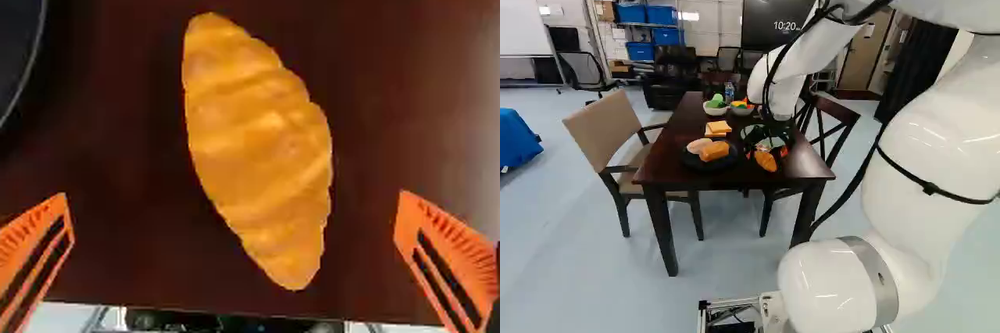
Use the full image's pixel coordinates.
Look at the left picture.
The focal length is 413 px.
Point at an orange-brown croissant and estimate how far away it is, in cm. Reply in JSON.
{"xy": [258, 151], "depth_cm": 18.4}
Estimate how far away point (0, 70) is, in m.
0.220
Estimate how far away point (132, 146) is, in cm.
23.2
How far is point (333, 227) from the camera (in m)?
0.233
